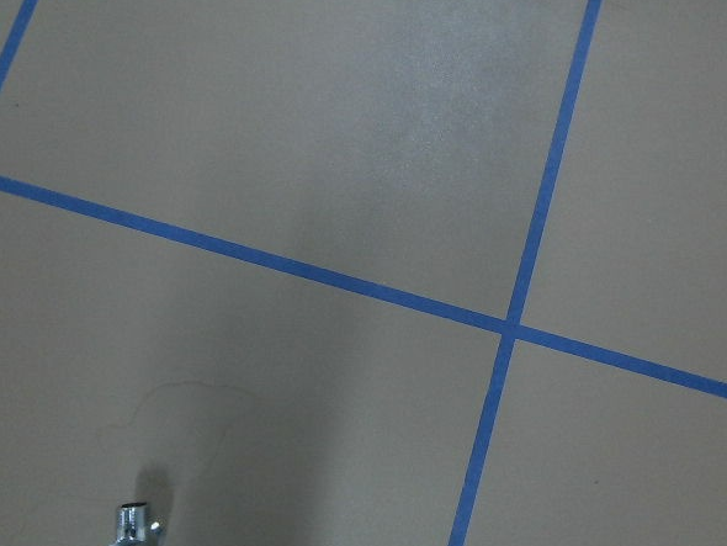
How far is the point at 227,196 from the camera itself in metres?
0.405

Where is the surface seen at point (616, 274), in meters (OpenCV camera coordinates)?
(0.181, 0.001, 0.404)

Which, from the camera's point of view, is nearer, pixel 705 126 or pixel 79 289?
pixel 79 289

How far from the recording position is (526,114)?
1.373ft

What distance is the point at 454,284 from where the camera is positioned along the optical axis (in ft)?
1.314

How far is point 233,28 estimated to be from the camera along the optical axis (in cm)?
42.2

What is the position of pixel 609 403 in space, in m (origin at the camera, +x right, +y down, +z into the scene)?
(0.171, 0.091, 0.391)

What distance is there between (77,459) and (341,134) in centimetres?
28.6

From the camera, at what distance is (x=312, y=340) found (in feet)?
1.290

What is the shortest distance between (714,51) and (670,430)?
287 mm

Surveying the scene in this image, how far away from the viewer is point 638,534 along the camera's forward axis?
38.0 cm

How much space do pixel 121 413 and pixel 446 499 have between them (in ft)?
0.742

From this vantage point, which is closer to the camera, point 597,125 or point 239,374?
point 239,374

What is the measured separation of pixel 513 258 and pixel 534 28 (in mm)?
177

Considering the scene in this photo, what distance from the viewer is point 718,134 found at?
1.376 feet

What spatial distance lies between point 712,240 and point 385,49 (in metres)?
0.278

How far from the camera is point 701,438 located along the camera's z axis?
0.390 meters

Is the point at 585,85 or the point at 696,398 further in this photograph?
the point at 585,85

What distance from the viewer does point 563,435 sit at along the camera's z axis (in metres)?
0.388

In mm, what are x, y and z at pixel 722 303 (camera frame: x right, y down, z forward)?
(258, 22, 402)

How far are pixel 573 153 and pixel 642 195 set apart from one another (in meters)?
0.059
